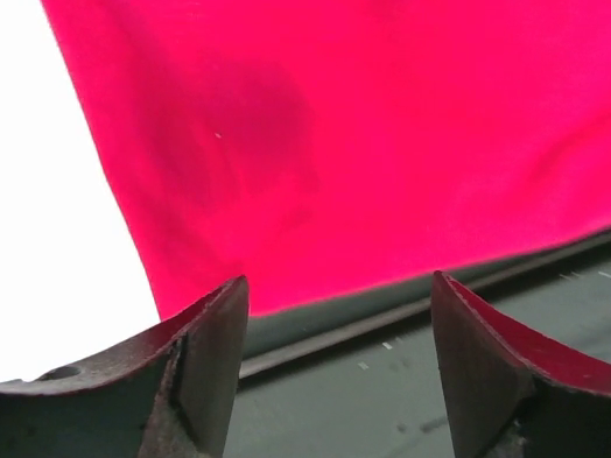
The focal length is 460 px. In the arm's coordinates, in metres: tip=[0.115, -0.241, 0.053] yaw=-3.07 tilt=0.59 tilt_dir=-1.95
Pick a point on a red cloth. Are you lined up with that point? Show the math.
Red cloth: at (327, 124)
Going straight down, the gripper lands at: (311, 244)
Offset right in the picture ≈ 0.006 m
Offset up in the picture ≈ 0.048 m
Picture right, in the arm's axes = (cos(yaw), sin(yaw)) = (cos(-3.07), sin(-3.07)) = (-0.997, -0.072)
Picture up, in the arm's axes = (-sin(yaw), cos(yaw)) = (0.072, -0.997)
Move = offset right · picture right + offset up · picture up = 0.006 · (-0.997, -0.072) + 0.048 · (0.072, -0.997) = (-0.003, -0.048) m
Goal = tip + move = (0.115, -0.241) + (-0.003, -0.048) = (0.112, -0.289) m
Distance to move = √((-0.003)² + (-0.048)²) = 0.048 m
Lined up (within 0.02 m)? 0.048 ≥ 0.02, so no
